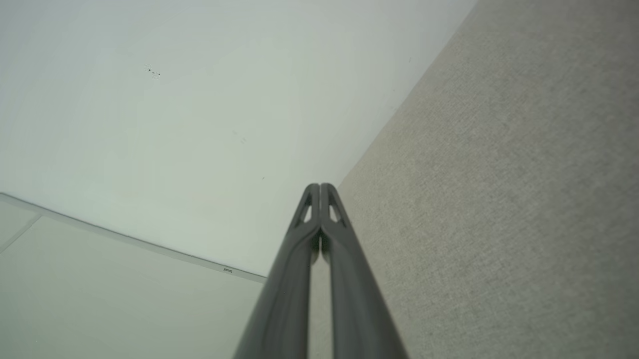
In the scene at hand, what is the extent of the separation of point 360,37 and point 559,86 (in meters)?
0.423

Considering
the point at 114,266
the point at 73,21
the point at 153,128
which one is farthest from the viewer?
the point at 114,266

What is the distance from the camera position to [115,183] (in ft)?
2.575

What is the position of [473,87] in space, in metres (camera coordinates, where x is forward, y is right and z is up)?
(0.250, 0.159, 0.092)

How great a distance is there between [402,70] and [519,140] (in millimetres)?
423

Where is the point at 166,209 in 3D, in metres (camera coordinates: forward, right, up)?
(0.912, -0.574, -0.125)

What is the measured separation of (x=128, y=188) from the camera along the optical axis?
81.3cm

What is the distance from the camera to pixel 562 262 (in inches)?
5.17

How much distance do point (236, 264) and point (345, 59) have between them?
986 millimetres

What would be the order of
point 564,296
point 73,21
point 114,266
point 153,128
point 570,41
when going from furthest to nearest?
point 114,266 → point 153,128 → point 73,21 → point 570,41 → point 564,296

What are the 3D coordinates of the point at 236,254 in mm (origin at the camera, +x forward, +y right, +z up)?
(1065, -363, -341)

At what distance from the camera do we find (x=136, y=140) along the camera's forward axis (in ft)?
2.377

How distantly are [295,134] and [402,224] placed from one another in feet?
1.512

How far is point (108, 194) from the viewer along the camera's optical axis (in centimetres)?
80.6

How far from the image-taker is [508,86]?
0.679 feet

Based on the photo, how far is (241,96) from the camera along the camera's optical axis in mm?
613

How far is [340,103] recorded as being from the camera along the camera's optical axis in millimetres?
604

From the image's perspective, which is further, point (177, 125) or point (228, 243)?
point (228, 243)

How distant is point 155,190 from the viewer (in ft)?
2.800

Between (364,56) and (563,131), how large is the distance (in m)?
0.451

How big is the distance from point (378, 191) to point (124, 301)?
3.145ft

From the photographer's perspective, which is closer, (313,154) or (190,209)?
(313,154)
